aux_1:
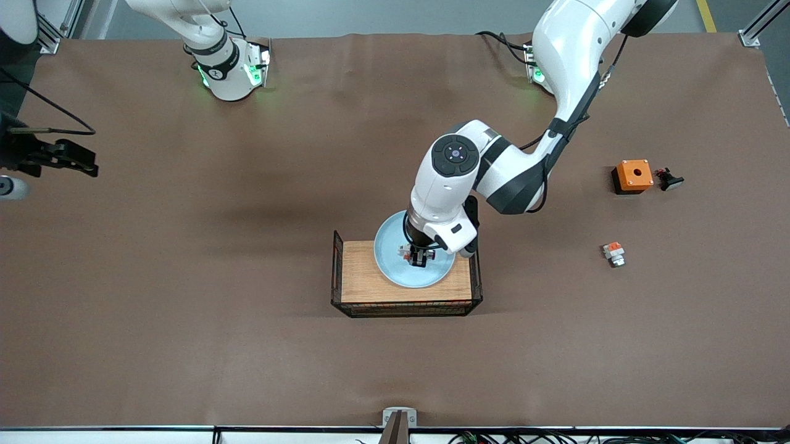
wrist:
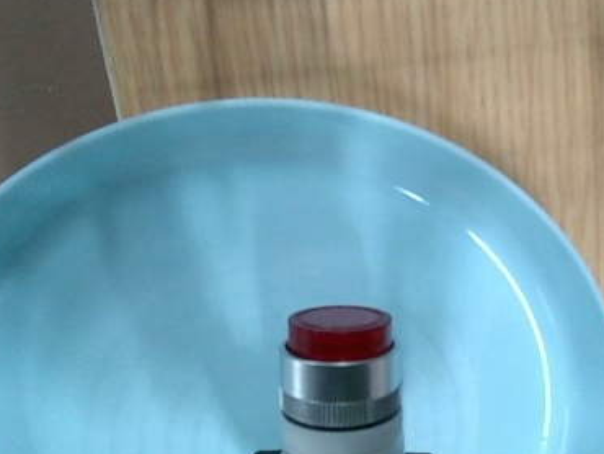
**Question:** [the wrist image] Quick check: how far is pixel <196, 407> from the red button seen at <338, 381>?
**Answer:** I get 5.6 centimeters.

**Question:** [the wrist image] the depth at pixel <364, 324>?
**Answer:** Looks like 13.6 centimeters.

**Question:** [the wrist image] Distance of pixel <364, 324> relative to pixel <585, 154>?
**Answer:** Somewhere around 7.8 centimeters.

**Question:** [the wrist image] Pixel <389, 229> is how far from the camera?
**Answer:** Approximately 15.7 centimeters.

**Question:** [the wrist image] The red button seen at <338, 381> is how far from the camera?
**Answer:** It's about 13.1 centimeters away.

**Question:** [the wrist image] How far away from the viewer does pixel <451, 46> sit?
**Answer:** Estimated at 15.6 centimeters.

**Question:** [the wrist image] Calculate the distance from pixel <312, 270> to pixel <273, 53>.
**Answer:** I get 5.4 centimeters.

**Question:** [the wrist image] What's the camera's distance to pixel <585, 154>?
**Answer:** Approximately 16.2 centimeters.

